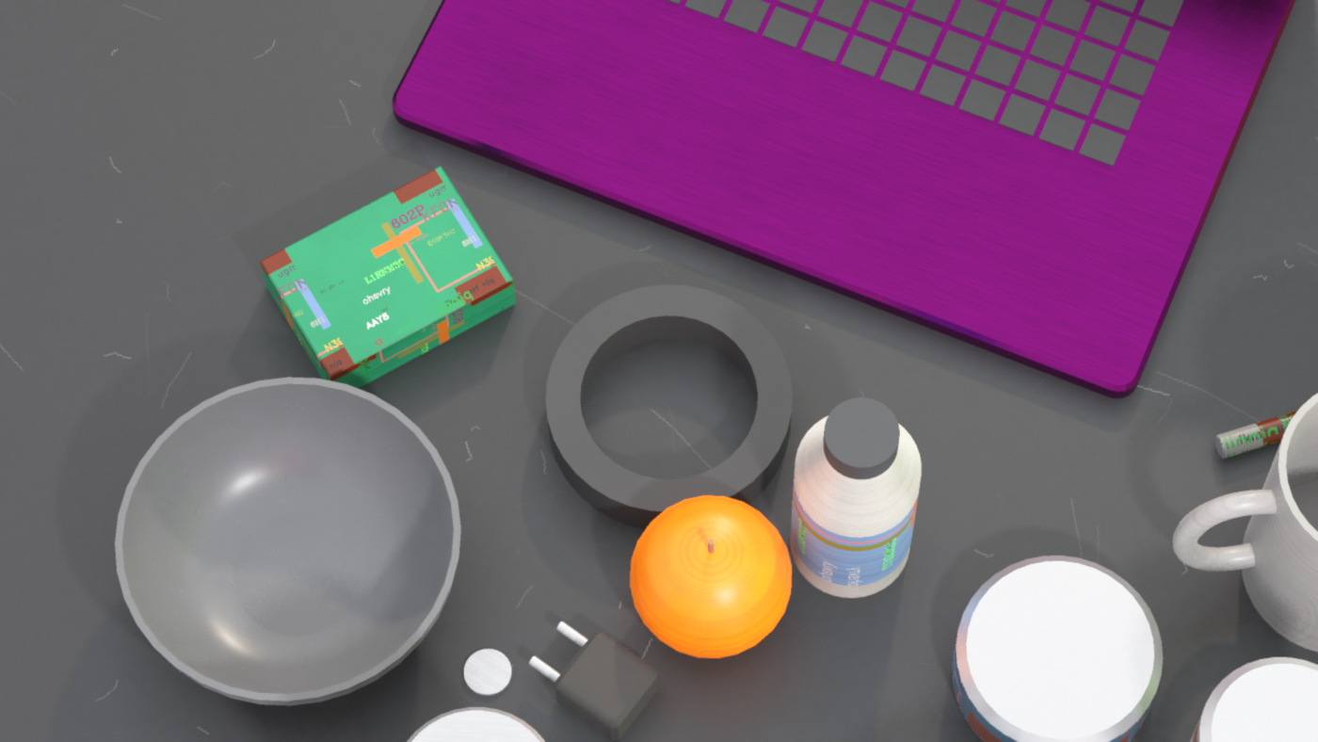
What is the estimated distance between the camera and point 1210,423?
1535 millimetres

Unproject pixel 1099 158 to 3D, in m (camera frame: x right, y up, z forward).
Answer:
(0.195, 0.094, 1.572)

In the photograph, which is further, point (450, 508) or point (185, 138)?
point (185, 138)

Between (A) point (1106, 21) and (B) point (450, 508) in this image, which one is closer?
(B) point (450, 508)

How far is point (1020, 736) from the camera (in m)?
1.445

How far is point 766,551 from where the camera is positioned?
4.773ft

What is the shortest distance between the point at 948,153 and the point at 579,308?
178mm

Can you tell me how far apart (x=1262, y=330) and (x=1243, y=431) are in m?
0.055

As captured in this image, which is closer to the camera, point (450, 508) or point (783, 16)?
point (450, 508)

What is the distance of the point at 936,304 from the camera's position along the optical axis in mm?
1545

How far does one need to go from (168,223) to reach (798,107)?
285 mm

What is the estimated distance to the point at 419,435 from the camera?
148.4 centimetres

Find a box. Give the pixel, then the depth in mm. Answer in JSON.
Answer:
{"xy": [389, 282], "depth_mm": 1536}

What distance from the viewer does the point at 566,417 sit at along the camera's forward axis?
1513 mm

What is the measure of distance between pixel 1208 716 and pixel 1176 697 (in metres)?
0.129

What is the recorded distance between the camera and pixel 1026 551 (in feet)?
4.961

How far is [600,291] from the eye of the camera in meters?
1.563

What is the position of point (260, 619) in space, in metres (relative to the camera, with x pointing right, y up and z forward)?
(-0.168, -0.105, 1.500)
